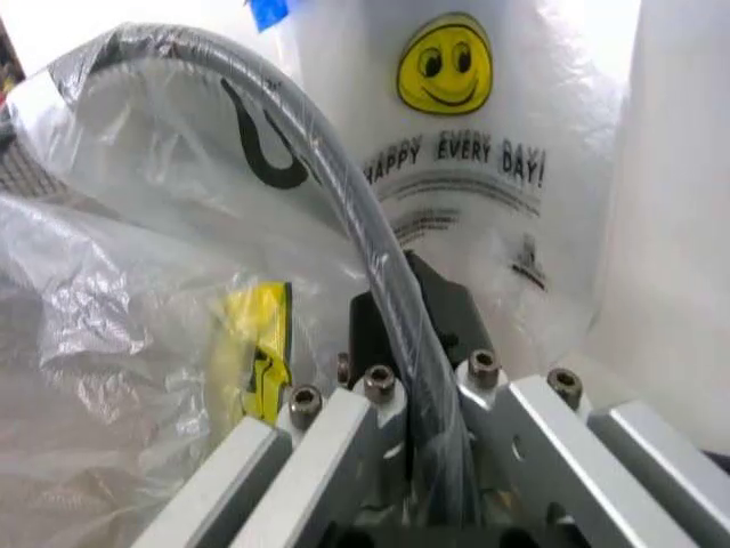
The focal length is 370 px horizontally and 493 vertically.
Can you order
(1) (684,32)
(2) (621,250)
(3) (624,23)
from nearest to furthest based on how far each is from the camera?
(3) (624,23)
(1) (684,32)
(2) (621,250)

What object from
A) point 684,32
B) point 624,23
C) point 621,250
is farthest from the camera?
point 621,250

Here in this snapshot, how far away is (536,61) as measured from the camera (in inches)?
10.47

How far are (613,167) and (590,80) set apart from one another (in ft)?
0.15

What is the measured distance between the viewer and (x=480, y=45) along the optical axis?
0.31 metres

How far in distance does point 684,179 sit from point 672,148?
2.4cm

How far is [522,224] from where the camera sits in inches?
12.54

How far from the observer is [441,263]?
1.374 feet

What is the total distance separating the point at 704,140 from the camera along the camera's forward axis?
0.980 feet

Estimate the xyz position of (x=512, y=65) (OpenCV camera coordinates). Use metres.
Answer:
(0.117, -0.124, 0.285)

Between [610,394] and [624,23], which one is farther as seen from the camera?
[610,394]

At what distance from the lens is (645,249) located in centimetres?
34.6

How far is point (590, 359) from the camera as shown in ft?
1.35

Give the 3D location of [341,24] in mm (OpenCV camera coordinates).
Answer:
(-17, -162, 312)

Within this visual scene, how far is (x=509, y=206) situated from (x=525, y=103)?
0.232ft

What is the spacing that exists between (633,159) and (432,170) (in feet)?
0.58

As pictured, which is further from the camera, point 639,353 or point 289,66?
point 639,353

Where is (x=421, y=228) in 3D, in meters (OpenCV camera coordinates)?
(0.066, -0.042, 0.413)

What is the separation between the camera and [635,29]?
220 mm

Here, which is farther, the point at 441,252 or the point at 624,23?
the point at 441,252

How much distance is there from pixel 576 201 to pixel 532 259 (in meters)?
0.07

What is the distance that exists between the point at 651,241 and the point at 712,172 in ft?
0.19

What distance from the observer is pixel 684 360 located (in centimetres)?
36.9
